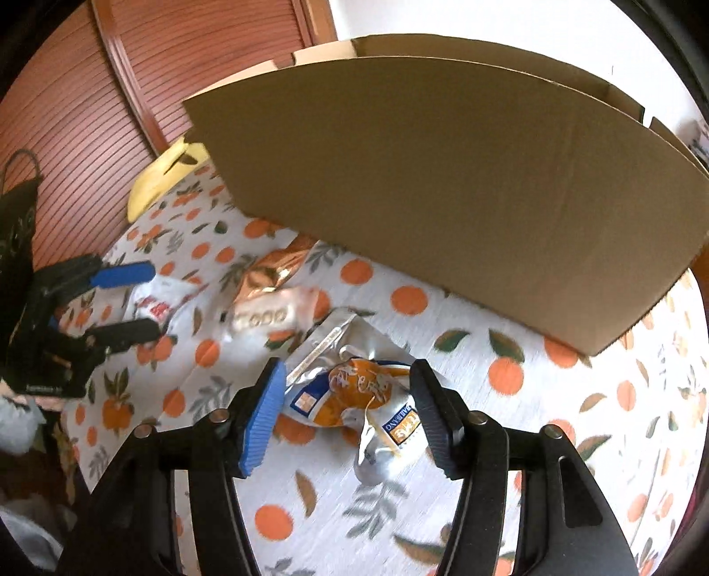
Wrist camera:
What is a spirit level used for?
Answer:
A spirit level is used to check whether a surface is perfectly horizontal or vertical.
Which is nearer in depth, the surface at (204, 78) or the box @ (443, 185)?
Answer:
the box @ (443, 185)
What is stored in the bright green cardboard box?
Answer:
The cardboard box is brown, not green.
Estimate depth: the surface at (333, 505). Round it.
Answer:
approx. 0.10 m
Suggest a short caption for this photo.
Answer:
Robot gripper reaching for wrapped snack
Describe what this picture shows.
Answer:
A black gripper is poised around a shiny wrapped item on a tablecloth with a fruit and leaf print, with other small packets, a cardboard box and something yellow nearby.
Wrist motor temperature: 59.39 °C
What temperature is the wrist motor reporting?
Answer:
The wrist motor is reporting 59.39 °C.
